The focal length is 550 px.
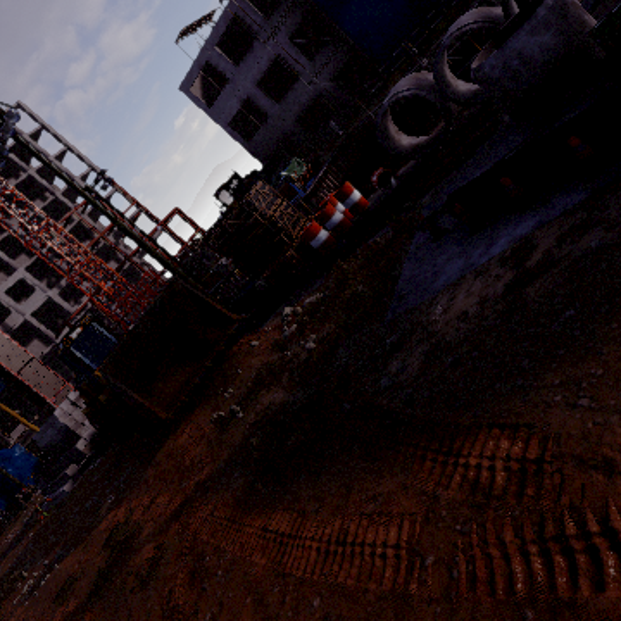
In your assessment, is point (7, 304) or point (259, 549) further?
point (7, 304)

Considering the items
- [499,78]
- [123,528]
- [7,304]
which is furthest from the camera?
[7,304]

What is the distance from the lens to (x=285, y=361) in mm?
11125

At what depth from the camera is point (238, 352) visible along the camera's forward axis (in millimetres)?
15246

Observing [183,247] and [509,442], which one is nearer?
[509,442]

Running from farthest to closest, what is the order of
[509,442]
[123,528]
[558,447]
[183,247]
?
1. [183,247]
2. [123,528]
3. [509,442]
4. [558,447]

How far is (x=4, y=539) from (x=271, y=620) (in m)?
39.0

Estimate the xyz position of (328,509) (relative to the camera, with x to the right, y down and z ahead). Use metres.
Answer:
(0.16, 2.23, 6.13)

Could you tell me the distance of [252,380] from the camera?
38.4ft

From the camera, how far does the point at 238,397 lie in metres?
12.4

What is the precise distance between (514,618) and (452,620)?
18.0 inches

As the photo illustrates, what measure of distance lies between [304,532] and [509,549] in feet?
8.68

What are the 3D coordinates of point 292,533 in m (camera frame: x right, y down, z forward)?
(-0.24, 2.58, 6.25)

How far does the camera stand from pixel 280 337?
13.5 metres

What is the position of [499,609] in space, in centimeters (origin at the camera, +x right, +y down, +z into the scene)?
(119, 196, 374)

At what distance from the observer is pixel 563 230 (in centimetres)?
674

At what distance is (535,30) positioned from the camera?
9406 millimetres

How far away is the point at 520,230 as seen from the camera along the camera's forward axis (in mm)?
7521

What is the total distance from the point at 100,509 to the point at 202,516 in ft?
29.2

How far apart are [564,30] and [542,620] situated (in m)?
8.85

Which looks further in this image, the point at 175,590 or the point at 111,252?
the point at 111,252

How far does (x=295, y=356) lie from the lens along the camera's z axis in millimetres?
11096

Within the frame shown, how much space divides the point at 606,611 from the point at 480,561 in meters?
0.97
